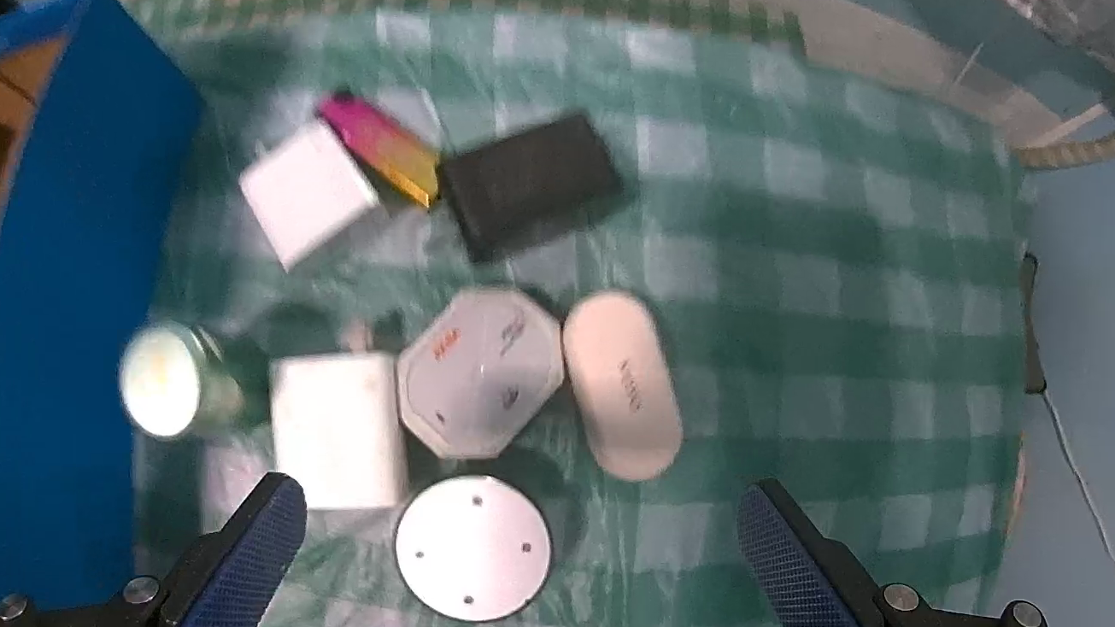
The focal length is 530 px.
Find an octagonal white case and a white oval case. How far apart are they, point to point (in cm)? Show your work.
Octagonal white case: at (481, 368), depth ≈ 19.5 cm
White oval case: at (621, 381), depth ≈ 19.1 cm
Gap in the image plane ≈ 5.2 cm
Depth gap = 19.5 − 19.1 = 0.4 cm
Total distance = √(gap in the image plane² + depth gap²) = √(5.2² + 0.4²) = 5.2 cm
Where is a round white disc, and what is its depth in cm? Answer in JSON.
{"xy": [472, 547], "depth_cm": 17.9}
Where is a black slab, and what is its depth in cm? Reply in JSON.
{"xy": [532, 184], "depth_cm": 18.4}
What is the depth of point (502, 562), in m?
0.179
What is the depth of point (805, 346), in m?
0.218
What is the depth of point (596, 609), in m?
0.201
